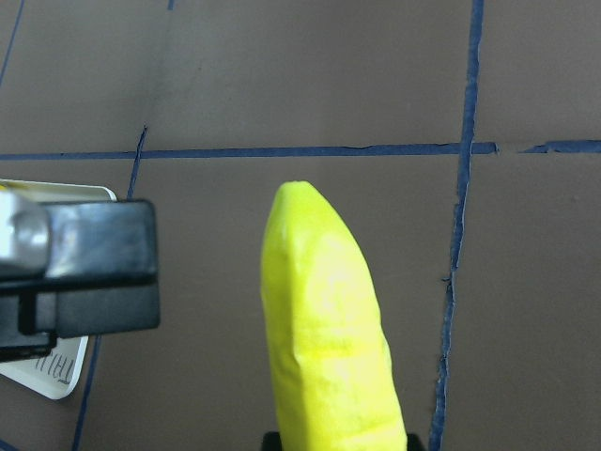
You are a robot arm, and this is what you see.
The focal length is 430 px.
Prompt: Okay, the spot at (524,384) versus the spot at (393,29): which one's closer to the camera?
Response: spot at (524,384)

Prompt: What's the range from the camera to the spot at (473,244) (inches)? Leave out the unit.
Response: 13.7

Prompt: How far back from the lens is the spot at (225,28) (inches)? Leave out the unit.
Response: 21.0

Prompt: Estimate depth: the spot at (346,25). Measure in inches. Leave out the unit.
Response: 17.7

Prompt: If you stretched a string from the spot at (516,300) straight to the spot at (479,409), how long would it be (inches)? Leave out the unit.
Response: 3.4

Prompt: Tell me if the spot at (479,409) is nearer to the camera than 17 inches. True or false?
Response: true

